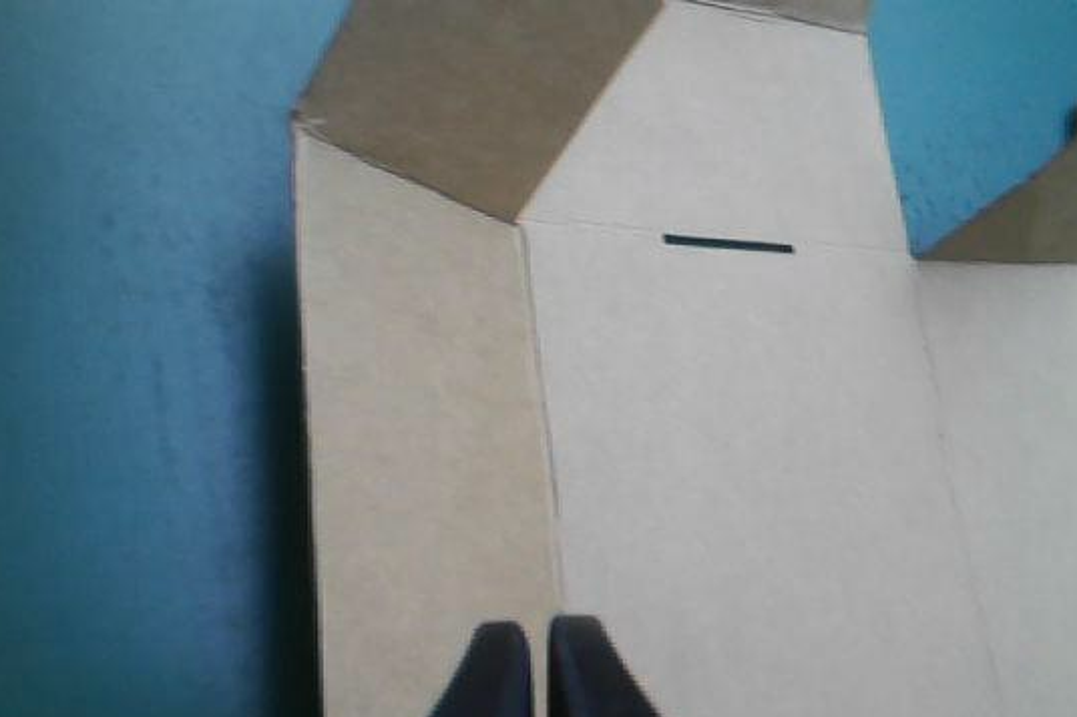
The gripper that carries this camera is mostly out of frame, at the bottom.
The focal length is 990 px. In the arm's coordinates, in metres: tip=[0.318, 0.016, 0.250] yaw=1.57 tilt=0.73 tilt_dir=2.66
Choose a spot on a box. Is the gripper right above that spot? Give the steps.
Box: pixel (738, 505)
Spot straight below the gripper: (295, 707)
Offset right in the image ≈ 0.154 m
Offset up in the image ≈ 0.066 m
Image right, in the arm's axes = (cos(yaw), sin(yaw)) = (cos(1.57), sin(1.57)) = (0.001, 1.000)
Image up, in the arm's axes = (-sin(yaw), cos(yaw)) = (-1.000, 0.001)
Move = offset right × image right + offset up × image up = 0.154 × (0.001, 1.000) + 0.066 × (-1.000, 0.001) = (-0.066, 0.154) m
Target = tip + move = (0.318, 0.016) + (-0.066, 0.154) = (0.252, 0.170) m
Length of the move = √((-0.066)² + 0.154²) = 0.168 m
Lined up (within 0.02 m)? 0.168 ≥ 0.02, so no
